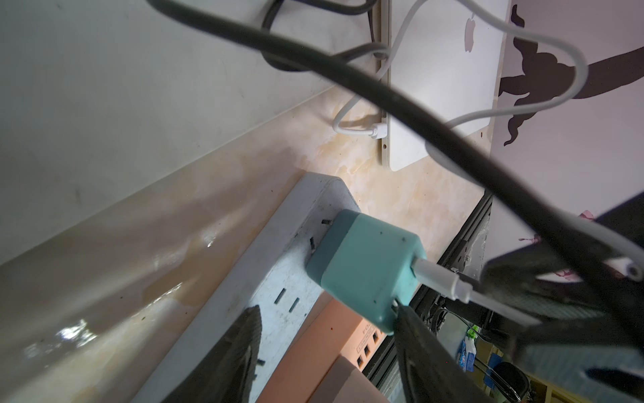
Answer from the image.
What's the depth to the surface at (558, 57) in mm? Reply in plain English.
426 millimetres or so.
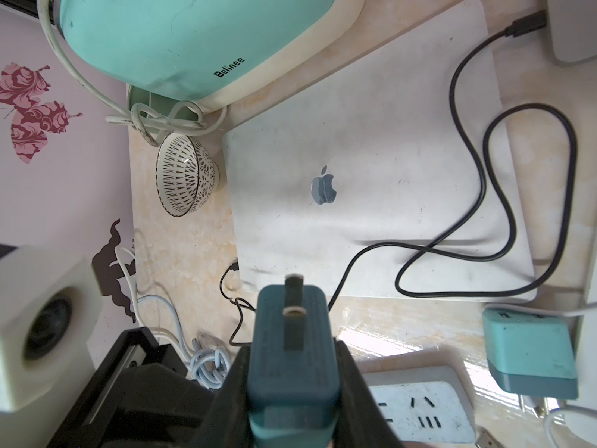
What's the depth to the surface at (204, 94) in mm? Reply in plain English.
327 millimetres or so.
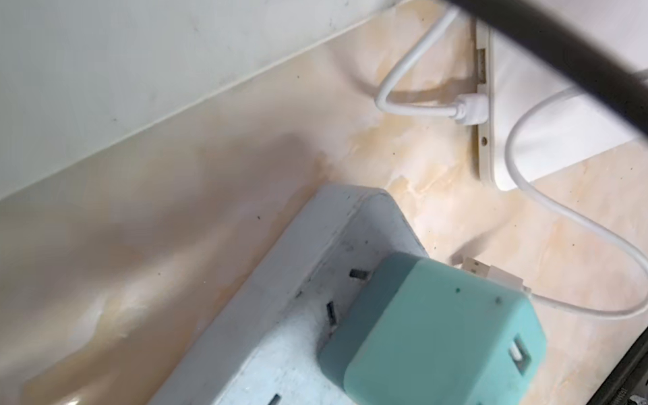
What's the depth to the surface at (328, 252) in mm? Reply in plain English.
124 millimetres or so.
